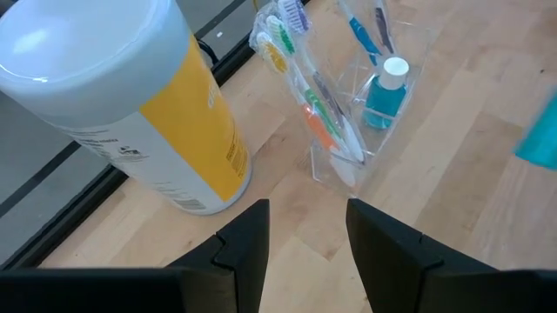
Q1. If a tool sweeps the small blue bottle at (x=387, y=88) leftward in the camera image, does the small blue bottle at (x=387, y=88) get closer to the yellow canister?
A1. yes

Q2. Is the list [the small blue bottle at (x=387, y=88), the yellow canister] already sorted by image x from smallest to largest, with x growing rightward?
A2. no

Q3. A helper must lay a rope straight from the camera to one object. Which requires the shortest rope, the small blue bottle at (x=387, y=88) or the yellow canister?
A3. the yellow canister

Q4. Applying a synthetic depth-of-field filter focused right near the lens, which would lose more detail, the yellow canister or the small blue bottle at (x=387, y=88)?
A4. the small blue bottle

